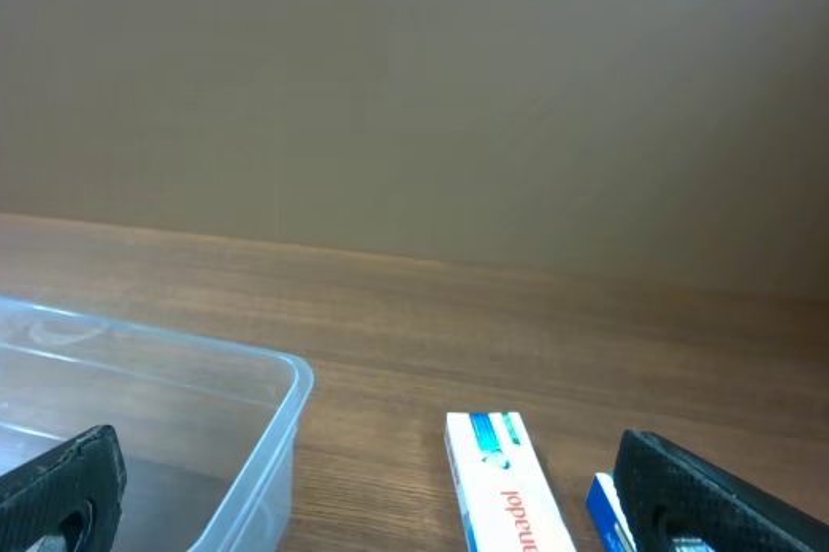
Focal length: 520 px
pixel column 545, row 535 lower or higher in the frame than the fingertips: Lower.
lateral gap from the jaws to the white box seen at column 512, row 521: 70 millimeters to the right.
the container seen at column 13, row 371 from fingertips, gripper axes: 243 millimeters to the left, 130 millimeters down, 199 millimeters forward.
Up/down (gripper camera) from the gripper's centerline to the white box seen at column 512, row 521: Down.
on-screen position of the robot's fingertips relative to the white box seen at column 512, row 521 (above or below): Above.
